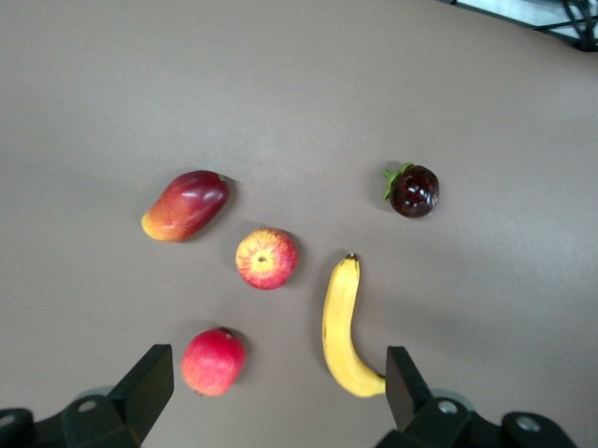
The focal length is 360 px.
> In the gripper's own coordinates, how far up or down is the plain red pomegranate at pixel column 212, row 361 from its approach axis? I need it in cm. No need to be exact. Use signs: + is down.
12
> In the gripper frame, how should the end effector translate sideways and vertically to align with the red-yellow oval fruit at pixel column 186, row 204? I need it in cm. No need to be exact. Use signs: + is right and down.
(-13, -7)
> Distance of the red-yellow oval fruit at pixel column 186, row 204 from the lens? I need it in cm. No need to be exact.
43
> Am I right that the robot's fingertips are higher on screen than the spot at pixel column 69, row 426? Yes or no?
yes
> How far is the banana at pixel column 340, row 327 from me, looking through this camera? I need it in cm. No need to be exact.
44
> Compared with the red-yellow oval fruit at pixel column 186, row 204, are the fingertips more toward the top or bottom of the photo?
bottom
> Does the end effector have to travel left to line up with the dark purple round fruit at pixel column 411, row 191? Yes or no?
no
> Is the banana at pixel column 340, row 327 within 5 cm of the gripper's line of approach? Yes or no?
no
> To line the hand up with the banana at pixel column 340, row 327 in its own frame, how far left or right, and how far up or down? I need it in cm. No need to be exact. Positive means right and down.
(6, 8)
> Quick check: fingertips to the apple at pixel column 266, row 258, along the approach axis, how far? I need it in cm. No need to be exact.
26
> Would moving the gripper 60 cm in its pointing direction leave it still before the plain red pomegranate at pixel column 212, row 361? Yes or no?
no
